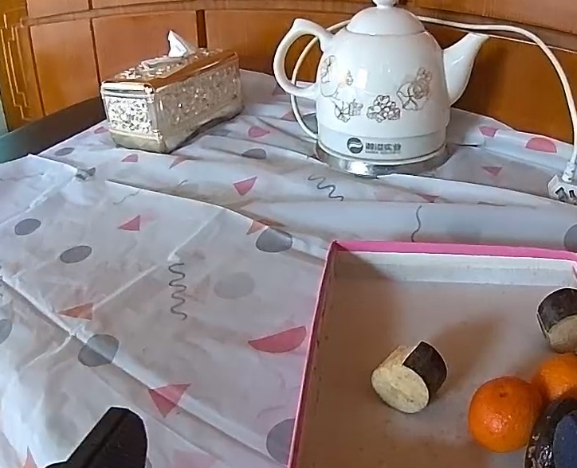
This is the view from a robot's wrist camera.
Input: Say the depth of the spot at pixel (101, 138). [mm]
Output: About 665 mm from the camera.
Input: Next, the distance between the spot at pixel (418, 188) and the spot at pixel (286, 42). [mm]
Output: Estimated: 219 mm.
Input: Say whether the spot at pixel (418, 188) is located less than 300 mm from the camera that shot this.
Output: No
